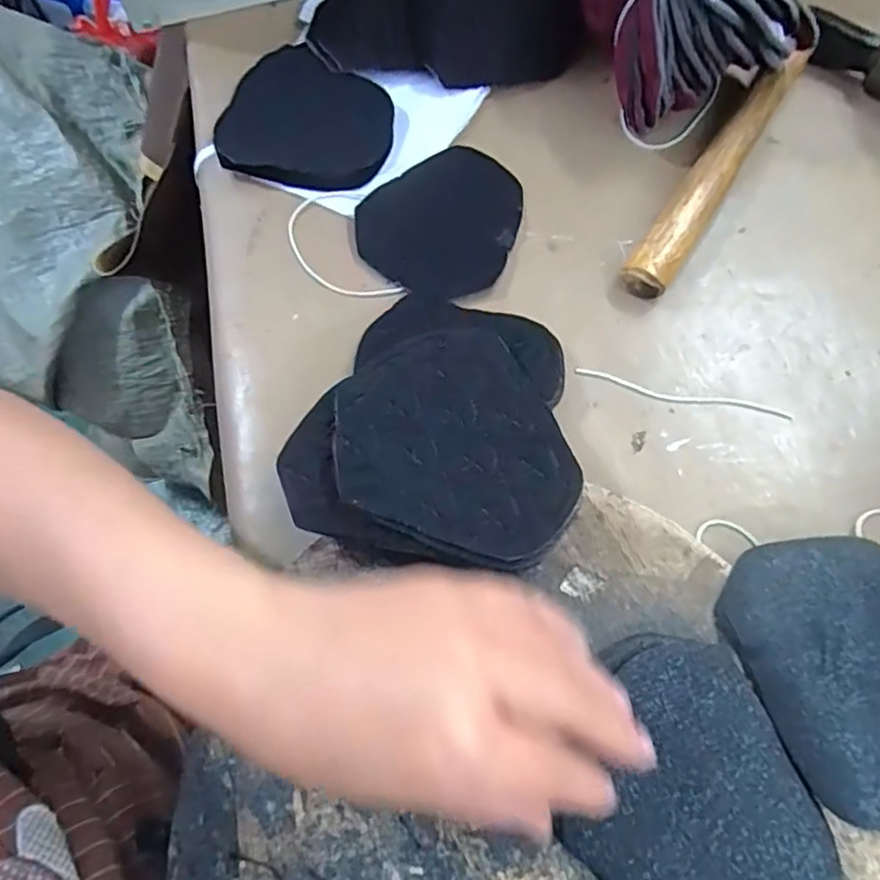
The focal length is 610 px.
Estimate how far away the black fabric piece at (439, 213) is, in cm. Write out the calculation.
Edge pixels: (354, 222), (521, 222)
Physical size ≈ 9.9 cm
Apparent size = 521 − 354 = 167 px
Distance = focal length × physical size / apparent size = 610 × 9.9 / 167 = 36.2 cm
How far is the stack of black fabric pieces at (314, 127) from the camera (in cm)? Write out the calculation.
Edge pixels: (217, 120), (394, 120)
Physical size ≈ 11.6 cm
Apparent size = 394 − 217 = 177 px
Distance = focal length × physical size / apparent size = 610 × 11.6 / 177 = 40.0 cm
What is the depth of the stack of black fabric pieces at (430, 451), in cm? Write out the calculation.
Edge pixels: (276, 472), (583, 474)
Physical size ≈ 14.8 cm
Apparent size = √((583 − 276)² + (474 − 472)²) = 307 px
Distance = focal length × physical size / apparent size = 610 × 14.8 / 307 = 29.4 cm
